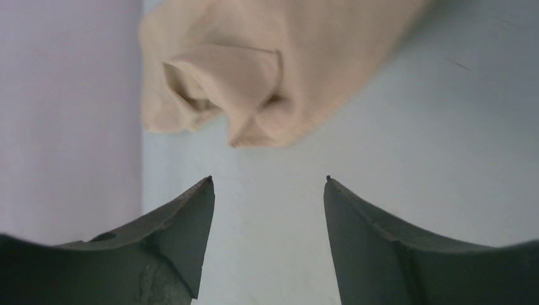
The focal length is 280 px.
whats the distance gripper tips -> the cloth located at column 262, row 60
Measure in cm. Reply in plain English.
Around 18.5 cm, I'd say.
